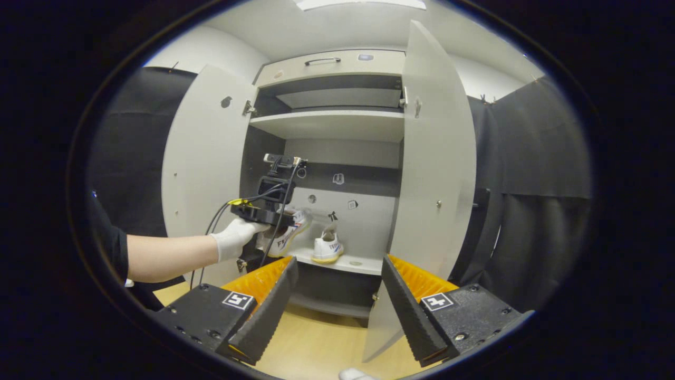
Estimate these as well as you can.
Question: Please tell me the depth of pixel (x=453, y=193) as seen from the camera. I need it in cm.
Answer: Looks like 12.6 cm.

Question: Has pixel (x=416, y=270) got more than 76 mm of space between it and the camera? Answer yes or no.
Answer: yes

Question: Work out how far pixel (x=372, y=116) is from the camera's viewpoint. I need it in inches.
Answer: 15.0 in, roughly.

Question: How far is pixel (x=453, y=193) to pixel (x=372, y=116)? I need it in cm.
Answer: It comes to 33.7 cm.

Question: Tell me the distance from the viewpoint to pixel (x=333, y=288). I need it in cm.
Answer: Pixel (x=333, y=288) sits about 54.3 cm away.

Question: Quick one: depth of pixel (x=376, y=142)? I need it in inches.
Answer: It's about 24.8 in away.

